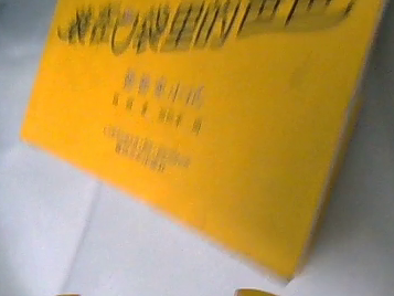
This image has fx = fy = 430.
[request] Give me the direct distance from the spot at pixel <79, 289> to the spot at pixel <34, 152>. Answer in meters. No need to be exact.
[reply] ~0.07 meters
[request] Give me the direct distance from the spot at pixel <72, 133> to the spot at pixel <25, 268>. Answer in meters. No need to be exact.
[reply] ~0.08 meters
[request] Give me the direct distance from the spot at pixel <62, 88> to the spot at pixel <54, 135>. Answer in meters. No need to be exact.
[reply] ~0.02 meters
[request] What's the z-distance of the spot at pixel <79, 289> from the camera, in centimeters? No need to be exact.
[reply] Roughly 19 centimeters from the viewpoint.
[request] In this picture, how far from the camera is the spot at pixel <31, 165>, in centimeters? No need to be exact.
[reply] Around 21 centimeters.
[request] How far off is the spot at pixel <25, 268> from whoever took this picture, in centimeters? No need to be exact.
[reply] Approximately 21 centimeters.
